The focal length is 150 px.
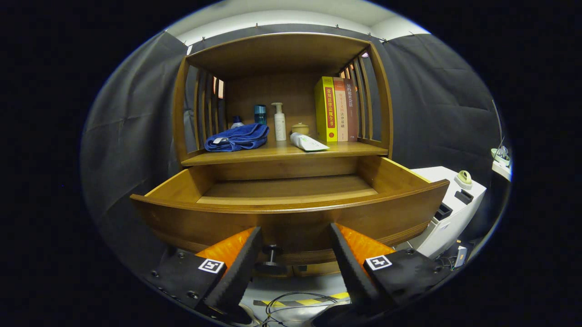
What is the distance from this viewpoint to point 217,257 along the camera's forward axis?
0.259ft

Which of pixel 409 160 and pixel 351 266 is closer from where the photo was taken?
pixel 351 266

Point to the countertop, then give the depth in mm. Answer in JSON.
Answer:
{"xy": [282, 153], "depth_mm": 347}

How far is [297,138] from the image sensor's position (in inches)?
16.30

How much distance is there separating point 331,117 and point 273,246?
487 mm

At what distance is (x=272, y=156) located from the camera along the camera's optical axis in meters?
0.34

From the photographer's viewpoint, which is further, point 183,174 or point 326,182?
point 326,182

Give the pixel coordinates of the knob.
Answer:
(271,257)

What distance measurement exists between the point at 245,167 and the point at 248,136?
12.4 cm

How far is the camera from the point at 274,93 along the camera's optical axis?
61.9 cm

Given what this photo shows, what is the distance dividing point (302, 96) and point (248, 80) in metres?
0.29

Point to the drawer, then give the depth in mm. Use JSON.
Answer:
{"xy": [291, 213], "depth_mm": 137}

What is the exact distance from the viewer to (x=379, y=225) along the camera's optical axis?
14.9cm

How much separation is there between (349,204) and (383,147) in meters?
0.30

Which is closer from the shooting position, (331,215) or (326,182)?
(331,215)

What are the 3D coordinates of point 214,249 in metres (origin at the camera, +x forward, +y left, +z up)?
(0.089, 0.064, -0.072)

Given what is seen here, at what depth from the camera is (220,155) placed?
394mm

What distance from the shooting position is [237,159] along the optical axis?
1.138ft

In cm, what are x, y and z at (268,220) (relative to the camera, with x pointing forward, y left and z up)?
(13.9, 2.6, -5.9)

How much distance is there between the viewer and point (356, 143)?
47.0cm
